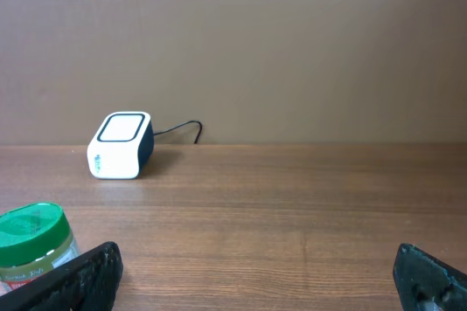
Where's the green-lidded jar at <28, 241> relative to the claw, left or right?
Left
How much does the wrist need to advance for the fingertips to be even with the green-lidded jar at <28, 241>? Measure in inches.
Approximately 4.8 in
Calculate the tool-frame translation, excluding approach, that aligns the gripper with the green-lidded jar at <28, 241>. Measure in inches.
Left by 8.1 in and down by 4.1 in
